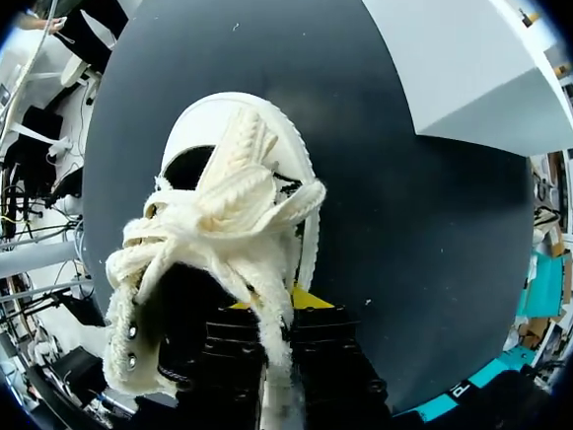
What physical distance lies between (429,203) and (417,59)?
0.13m

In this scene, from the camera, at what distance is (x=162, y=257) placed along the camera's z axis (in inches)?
2.55

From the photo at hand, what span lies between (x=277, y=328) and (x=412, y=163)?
0.17 meters

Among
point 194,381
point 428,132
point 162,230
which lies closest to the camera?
point 194,381

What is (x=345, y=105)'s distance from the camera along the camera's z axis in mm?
155

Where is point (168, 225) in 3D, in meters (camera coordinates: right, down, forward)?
(-0.042, 0.004, 0.065)

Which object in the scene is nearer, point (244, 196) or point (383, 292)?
point (244, 196)

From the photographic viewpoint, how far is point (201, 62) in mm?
154

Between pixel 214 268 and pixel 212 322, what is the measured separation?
0.02 metres

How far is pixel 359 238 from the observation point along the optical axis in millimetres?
159

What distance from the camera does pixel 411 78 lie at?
135mm

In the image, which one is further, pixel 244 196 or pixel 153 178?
pixel 153 178

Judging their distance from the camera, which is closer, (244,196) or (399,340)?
(244,196)

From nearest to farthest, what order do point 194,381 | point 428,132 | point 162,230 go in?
point 194,381, point 162,230, point 428,132

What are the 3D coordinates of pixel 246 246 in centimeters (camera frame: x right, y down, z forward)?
(-1.5, 1.1, 7.4)

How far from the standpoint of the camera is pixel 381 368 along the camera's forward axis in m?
0.16

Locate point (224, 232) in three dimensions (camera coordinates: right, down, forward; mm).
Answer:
(-22, 6, 70)

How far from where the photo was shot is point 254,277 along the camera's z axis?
0.07m

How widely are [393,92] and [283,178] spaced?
15.0 cm

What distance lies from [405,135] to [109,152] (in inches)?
11.77

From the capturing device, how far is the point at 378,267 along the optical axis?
0.16 metres

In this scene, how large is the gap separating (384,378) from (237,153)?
26.5 cm

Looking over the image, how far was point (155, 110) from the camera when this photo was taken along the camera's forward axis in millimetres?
156
